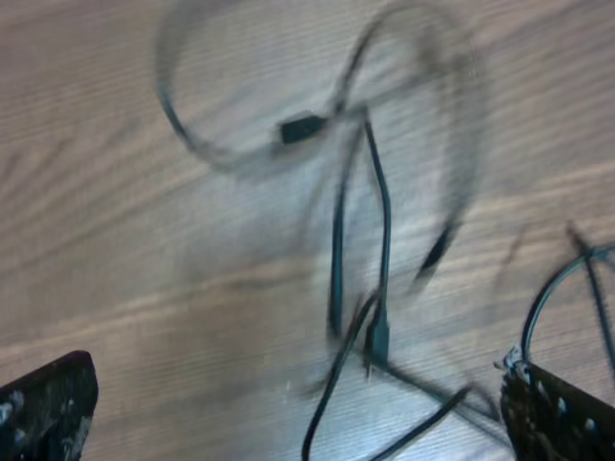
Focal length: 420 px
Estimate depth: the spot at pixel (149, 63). About 0.283 meters
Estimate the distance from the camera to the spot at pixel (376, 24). About 0.286 meters
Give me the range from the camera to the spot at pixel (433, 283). About 0.283 meters
